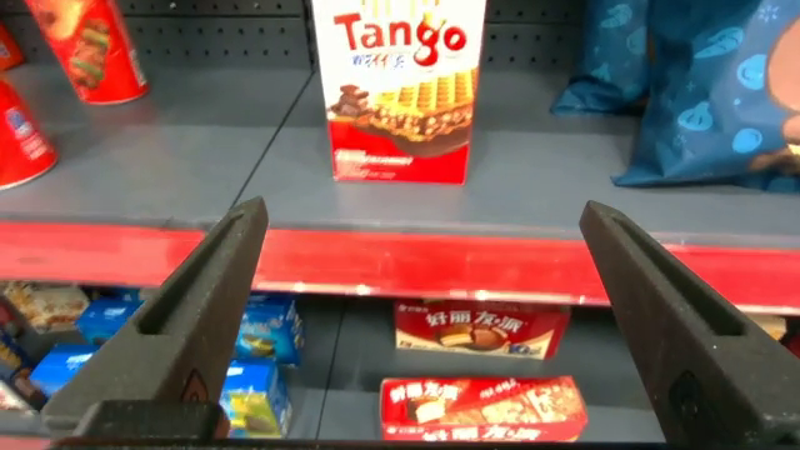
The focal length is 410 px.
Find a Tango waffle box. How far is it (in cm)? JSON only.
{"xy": [398, 45], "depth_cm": 26.6}
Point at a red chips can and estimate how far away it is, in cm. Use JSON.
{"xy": [81, 24], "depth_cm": 37.7}
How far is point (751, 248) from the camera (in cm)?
26.1
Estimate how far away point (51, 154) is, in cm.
33.1
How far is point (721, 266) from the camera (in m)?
0.26
